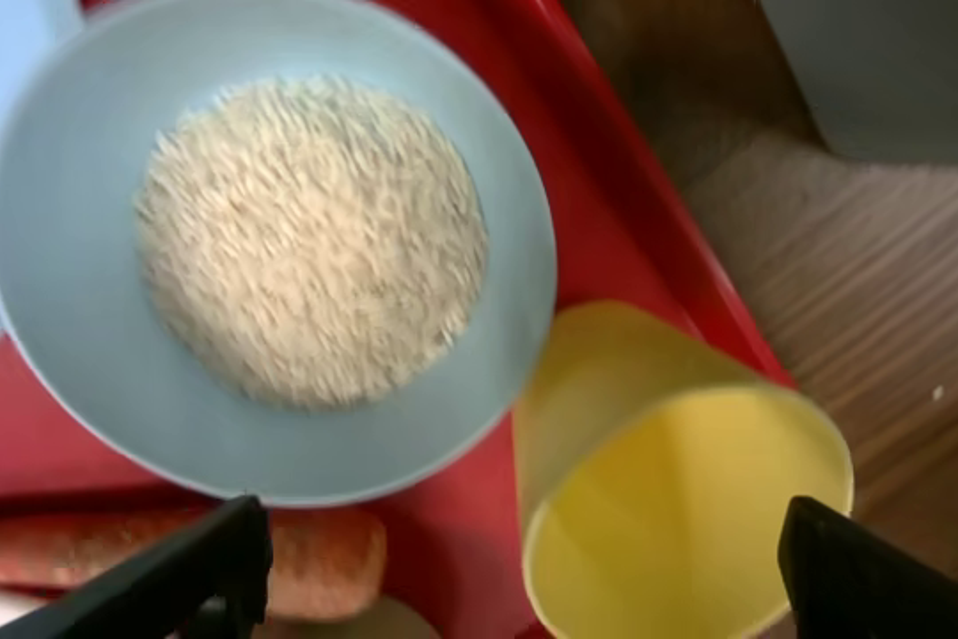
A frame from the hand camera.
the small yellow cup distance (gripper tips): 4in
